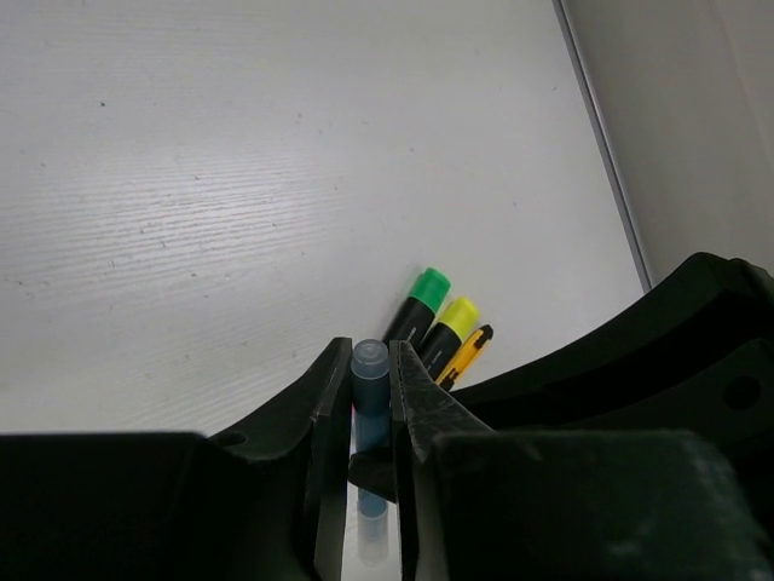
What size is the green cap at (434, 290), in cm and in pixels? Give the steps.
Actual size ≈ 2.4 cm
Edges: (418, 280), (444, 296)
Size in pixels = sqrt((444 - 418)^2 + (296 - 280)^2) = 31 px
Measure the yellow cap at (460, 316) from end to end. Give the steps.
Actual size ≈ 2.7 cm
Edges: (449, 307), (473, 327)
Size in pixels = sqrt((473 - 449)^2 + (327 - 307)^2) = 31 px
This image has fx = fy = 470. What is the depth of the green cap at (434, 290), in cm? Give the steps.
Depth = focal length * actual size / size in pixels = 470 * 2.4 / 31 = 36.4 cm
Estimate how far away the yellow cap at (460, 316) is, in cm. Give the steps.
Depth = focal length * actual size / size in pixels = 470 * 2.7 / 31 = 40.9 cm
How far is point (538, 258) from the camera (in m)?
0.470
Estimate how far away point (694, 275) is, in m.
0.122
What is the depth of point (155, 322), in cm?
27.8
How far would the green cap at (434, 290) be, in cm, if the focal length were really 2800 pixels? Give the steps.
Depth = focal length * actual size / size in pixels = 2800 * 2.4 / 31 = 216.8 cm
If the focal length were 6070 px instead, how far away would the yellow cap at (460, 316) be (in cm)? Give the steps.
Depth = focal length * actual size / size in pixels = 6070 * 2.7 / 31 = 528.7 cm
